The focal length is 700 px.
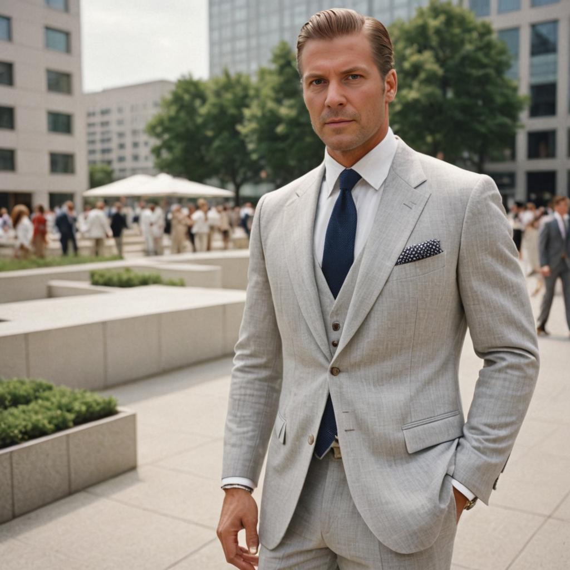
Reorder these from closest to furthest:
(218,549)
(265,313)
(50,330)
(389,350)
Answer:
(389,350) < (265,313) < (218,549) < (50,330)

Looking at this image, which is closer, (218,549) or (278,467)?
(278,467)

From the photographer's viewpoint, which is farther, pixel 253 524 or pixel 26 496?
pixel 26 496

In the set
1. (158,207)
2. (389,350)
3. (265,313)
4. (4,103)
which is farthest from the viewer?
(4,103)

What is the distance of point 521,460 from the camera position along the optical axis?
5.48m

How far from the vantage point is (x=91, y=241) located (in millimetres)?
24109

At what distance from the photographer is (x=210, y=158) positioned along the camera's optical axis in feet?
190

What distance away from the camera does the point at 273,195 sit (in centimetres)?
229

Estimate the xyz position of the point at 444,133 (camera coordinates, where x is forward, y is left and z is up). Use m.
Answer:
(42.22, -9.67, 9.16)

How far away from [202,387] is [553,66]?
53011 millimetres

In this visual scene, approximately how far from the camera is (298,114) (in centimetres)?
4634

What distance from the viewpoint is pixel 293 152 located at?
46.8m

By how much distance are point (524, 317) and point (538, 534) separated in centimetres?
283

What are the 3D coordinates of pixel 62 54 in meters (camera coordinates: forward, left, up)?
(53.91, 17.21, 17.81)

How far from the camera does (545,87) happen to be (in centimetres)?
5378

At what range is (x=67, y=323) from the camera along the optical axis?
7906mm

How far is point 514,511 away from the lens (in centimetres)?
454

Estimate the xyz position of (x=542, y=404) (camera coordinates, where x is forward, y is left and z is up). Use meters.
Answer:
(7.07, -2.61, -1.22)

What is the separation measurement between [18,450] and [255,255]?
2988mm

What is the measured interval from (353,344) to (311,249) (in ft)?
1.03

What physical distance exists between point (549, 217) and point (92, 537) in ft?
30.2

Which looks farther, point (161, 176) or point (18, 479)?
point (161, 176)

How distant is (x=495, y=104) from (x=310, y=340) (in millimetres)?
43549
